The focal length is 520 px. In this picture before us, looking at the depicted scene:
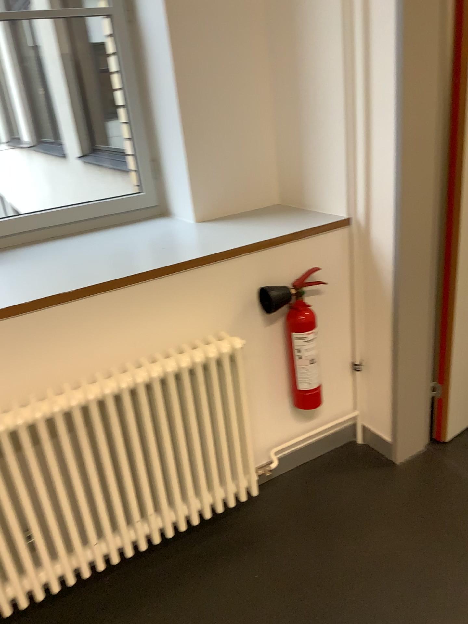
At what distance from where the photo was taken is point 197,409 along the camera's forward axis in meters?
1.63

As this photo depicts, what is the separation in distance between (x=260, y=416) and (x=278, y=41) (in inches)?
56.9

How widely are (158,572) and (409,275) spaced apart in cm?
130

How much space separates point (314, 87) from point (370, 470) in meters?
1.47

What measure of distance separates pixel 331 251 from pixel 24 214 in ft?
3.98

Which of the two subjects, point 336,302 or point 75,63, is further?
point 75,63

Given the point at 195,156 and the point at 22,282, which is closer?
the point at 22,282

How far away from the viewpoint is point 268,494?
1.96 metres

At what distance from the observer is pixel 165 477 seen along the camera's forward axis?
165 cm

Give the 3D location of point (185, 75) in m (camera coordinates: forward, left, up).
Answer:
(1.90, 0.18, 0.84)

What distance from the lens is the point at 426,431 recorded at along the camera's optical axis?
209 cm

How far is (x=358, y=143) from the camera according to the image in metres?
1.78

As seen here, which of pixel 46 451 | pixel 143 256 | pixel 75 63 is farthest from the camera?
pixel 75 63

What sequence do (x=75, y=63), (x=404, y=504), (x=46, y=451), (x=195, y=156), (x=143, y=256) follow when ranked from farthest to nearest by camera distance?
(x=75, y=63), (x=195, y=156), (x=404, y=504), (x=143, y=256), (x=46, y=451)

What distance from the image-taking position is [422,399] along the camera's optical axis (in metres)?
2.01

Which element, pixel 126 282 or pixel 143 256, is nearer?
pixel 126 282

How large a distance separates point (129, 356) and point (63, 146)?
370cm

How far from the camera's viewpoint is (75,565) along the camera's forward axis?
1576 mm

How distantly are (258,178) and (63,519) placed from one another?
4.82 ft

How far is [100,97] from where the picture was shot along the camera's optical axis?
173 inches

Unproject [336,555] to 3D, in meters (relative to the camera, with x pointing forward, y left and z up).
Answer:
(1.68, -0.34, -0.81)

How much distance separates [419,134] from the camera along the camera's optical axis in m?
1.61

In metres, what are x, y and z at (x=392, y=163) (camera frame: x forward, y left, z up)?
(1.67, -0.52, 0.46)
